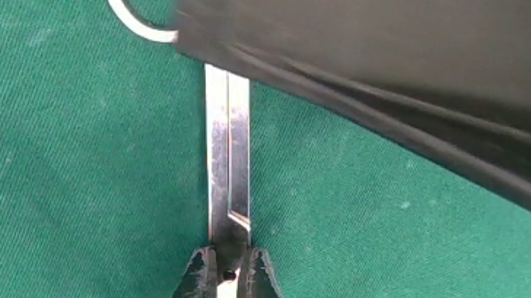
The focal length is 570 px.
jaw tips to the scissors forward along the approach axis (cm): 2.0
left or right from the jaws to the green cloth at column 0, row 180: left
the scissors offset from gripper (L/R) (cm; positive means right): -0.1
